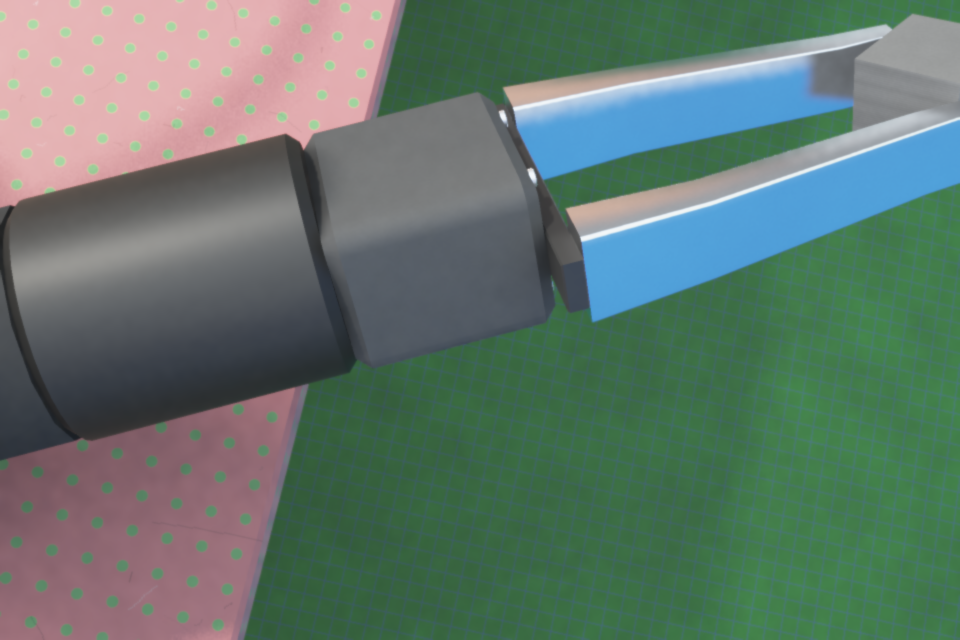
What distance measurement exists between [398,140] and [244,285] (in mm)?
61

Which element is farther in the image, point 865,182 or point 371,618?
point 371,618

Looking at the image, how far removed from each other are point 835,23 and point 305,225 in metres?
0.974

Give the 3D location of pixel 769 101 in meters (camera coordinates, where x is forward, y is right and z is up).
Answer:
(0.355, 0.087, 0.065)

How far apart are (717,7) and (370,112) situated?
0.781m

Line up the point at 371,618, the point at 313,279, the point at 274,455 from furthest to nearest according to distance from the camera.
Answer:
1. the point at 371,618
2. the point at 274,455
3. the point at 313,279

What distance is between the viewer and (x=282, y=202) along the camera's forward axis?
29.4 centimetres

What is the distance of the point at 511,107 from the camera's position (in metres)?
0.348

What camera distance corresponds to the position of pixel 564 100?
345 mm

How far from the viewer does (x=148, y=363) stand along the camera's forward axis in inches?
11.58

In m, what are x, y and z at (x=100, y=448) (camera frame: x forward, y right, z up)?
(0.405, -0.130, -0.044)

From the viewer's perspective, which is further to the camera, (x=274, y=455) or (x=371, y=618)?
(x=371, y=618)

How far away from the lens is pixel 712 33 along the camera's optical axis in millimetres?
1132

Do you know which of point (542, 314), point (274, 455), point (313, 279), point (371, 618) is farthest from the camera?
point (371, 618)

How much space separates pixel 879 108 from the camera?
333mm

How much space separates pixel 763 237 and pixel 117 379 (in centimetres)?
16.7

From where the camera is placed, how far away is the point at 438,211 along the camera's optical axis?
0.292 metres

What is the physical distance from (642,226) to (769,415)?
2.664 ft

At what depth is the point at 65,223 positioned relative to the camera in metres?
0.295

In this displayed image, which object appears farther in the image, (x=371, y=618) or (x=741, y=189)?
(x=371, y=618)

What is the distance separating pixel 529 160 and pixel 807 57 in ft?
0.294

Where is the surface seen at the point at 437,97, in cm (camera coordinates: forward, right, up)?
(109.3, -3.9, 20.5)

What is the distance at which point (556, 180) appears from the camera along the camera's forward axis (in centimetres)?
108.8
